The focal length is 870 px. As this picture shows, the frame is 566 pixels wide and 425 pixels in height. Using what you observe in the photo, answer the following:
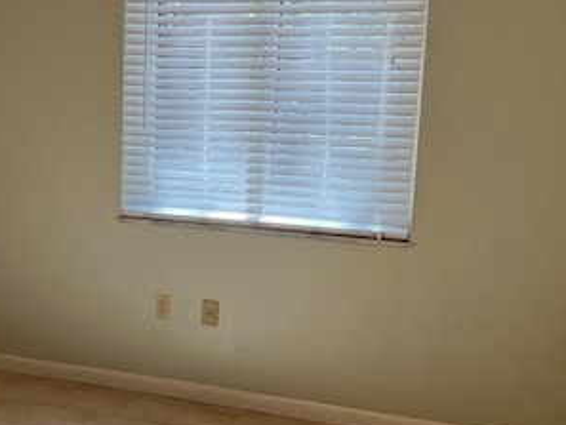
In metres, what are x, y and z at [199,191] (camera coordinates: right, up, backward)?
(-0.36, 0.09, -3.76)

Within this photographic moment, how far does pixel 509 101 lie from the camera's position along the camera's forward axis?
3408mm

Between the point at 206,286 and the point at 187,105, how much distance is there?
79 centimetres

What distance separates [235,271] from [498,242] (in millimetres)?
1063

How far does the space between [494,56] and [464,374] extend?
4.08 feet

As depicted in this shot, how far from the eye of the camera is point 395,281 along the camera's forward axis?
11.8 ft

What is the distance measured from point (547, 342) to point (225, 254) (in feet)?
4.30

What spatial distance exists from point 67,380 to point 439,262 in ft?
5.84

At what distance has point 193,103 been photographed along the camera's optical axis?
145 inches

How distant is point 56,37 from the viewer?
378 centimetres

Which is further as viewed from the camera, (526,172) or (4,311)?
(4,311)

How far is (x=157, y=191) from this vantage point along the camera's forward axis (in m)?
3.80

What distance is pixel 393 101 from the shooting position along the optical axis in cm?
350

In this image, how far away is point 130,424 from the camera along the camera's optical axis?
356cm

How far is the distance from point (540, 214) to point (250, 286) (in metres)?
1.18

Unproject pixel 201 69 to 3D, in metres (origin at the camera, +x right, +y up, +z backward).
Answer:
(-0.35, 0.60, -3.66)

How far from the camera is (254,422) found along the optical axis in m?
3.69

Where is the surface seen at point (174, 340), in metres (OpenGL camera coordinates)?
(-0.49, -0.57, -3.88)

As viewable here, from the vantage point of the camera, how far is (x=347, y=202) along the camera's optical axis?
3.61 meters
